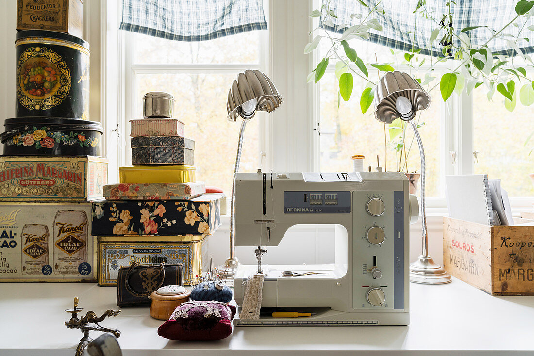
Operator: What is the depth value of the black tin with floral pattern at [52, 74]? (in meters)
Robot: 1.291
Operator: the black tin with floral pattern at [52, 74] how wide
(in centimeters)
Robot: 19.3
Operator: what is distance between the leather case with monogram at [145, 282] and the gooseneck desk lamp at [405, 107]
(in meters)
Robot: 0.736
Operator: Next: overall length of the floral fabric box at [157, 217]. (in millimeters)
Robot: 308
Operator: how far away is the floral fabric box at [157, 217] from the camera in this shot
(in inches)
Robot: 47.5
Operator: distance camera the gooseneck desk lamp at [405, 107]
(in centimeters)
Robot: 121.8
